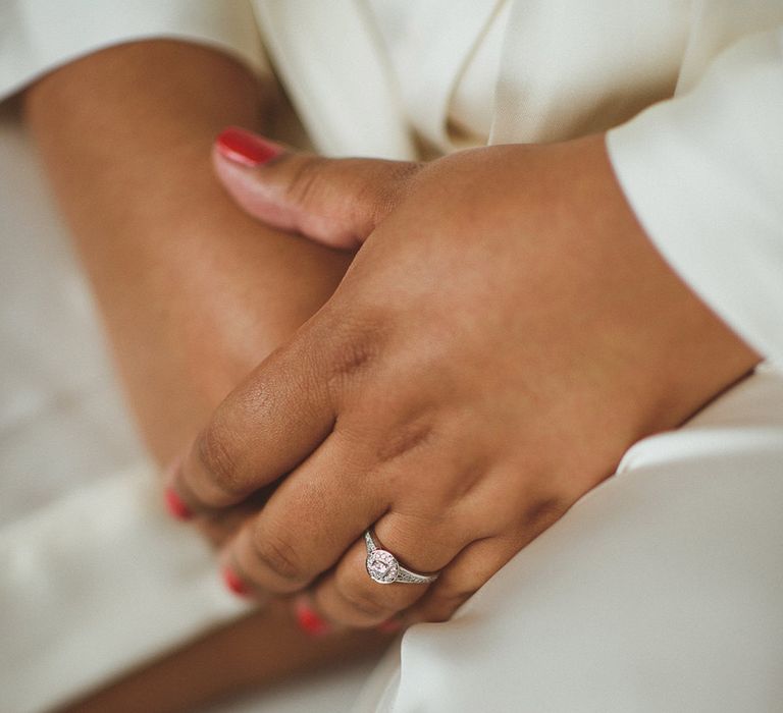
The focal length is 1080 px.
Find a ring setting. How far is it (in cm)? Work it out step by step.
Position in the image: (389, 566)
Edge pixels: (364, 542), (426, 584)
Apparent size = √((426 - 364)² + (584 - 542)²) = 75 px
Physical size ≈ 1.8 cm
Distance = focal length · physical size / apparent size = 1080 · 1.8 / 75 = 25.9 cm
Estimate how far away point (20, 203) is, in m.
0.330
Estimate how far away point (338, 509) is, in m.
0.255
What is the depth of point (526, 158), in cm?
23.8
